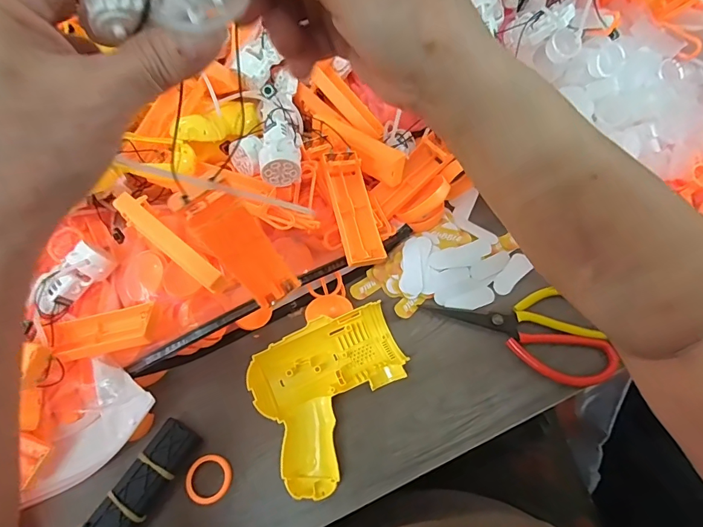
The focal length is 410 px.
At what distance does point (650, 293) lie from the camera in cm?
20.1

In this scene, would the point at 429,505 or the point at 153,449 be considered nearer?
the point at 153,449

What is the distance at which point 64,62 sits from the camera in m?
0.13

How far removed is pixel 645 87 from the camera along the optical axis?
1.274ft

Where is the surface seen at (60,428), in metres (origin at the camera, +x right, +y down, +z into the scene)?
(-0.246, 0.140, 0.350)

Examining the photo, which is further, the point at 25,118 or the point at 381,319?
the point at 381,319

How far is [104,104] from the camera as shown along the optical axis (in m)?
0.14

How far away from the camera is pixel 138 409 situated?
33.4 centimetres

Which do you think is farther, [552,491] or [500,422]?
[552,491]

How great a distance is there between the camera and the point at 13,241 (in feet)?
0.43

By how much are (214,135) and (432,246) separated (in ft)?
0.76

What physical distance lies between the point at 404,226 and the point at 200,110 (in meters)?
0.23

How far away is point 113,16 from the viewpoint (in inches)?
5.73

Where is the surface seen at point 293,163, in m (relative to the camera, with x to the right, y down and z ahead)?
(-0.049, -0.086, 0.354)

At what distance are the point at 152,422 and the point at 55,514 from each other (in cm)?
9.1

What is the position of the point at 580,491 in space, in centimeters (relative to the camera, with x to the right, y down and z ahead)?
(25.1, 24.9, 45.1)

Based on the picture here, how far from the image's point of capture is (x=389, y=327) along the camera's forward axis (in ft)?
1.26

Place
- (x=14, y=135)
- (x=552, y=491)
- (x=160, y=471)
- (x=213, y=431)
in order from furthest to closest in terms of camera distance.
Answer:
(x=552, y=491) > (x=213, y=431) > (x=160, y=471) > (x=14, y=135)

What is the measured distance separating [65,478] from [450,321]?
35.1 cm

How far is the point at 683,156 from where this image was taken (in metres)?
0.38

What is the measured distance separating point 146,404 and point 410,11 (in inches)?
13.05

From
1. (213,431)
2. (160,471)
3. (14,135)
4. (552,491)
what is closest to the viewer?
(14,135)

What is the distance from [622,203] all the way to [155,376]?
1.222ft
